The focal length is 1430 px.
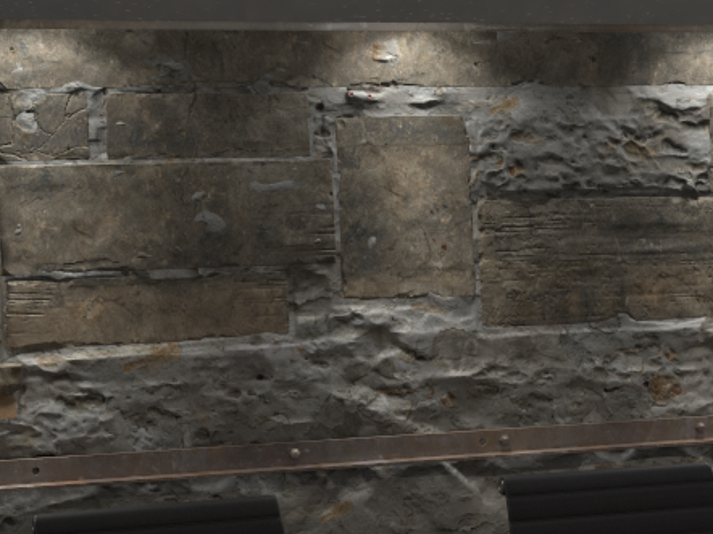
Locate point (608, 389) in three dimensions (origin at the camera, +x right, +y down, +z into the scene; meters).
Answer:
(0.67, 0.32, 3.86)

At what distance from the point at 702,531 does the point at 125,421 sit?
4.50 ft

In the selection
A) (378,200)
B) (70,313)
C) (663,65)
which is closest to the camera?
(70,313)

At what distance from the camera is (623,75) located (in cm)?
390

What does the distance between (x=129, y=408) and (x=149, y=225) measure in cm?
45

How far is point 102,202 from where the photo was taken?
11.4 ft

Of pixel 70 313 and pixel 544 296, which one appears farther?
pixel 544 296

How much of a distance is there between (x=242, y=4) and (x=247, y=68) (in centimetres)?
157

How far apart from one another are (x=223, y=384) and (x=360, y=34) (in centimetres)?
97

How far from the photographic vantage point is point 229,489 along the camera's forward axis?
356 cm

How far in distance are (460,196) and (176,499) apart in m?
1.07

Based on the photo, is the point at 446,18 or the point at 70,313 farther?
the point at 70,313

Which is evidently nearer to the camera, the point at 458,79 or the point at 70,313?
the point at 70,313

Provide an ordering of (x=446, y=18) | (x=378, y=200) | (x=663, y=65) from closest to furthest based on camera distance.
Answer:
(x=446, y=18) < (x=378, y=200) < (x=663, y=65)

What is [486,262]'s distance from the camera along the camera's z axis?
378cm

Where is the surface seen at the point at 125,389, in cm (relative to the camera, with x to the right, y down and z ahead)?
(-57, 30, 349)

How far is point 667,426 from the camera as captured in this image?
12.7 ft

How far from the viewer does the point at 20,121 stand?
3.44 m

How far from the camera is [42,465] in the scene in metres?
3.41

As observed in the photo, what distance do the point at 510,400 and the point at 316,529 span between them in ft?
2.00

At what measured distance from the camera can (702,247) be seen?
13.0 ft

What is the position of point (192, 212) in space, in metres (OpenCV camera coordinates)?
(-0.41, -0.14, 3.55)

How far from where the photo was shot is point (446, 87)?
12.4ft
